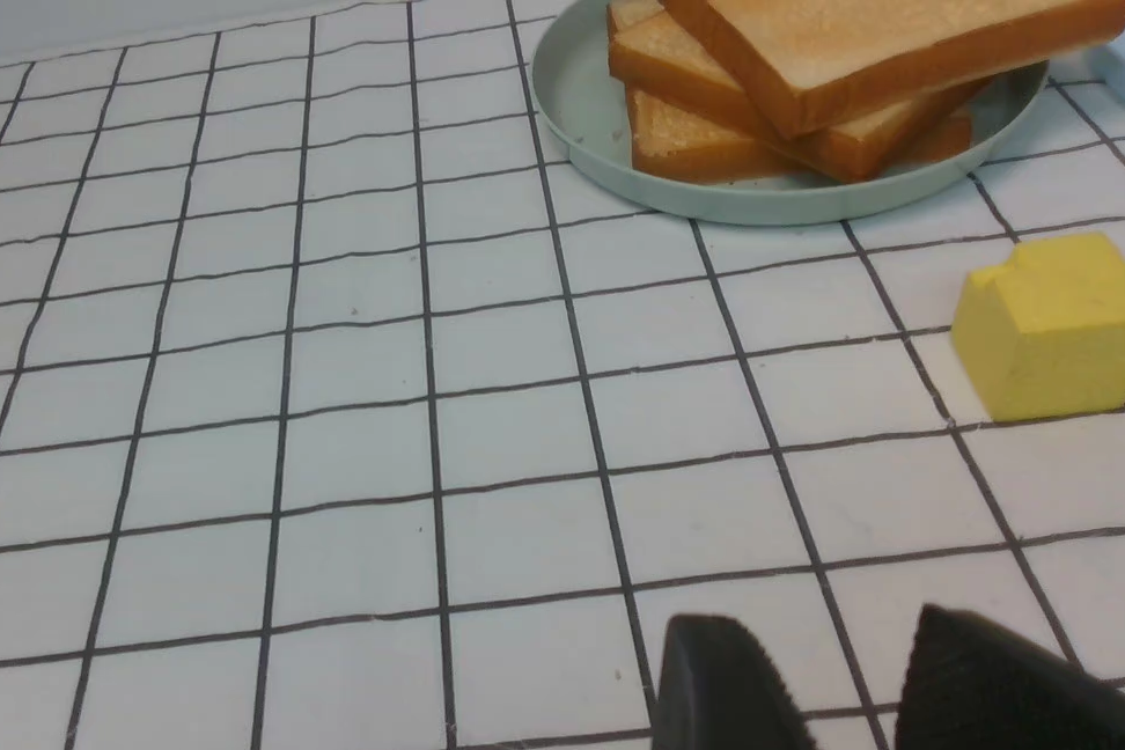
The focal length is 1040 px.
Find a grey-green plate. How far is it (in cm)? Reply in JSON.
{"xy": [583, 103], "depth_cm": 44.8}
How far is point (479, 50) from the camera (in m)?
0.52
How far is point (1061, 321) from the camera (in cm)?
27.4
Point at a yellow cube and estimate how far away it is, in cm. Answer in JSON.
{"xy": [1053, 330], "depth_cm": 27.3}
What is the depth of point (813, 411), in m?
0.31
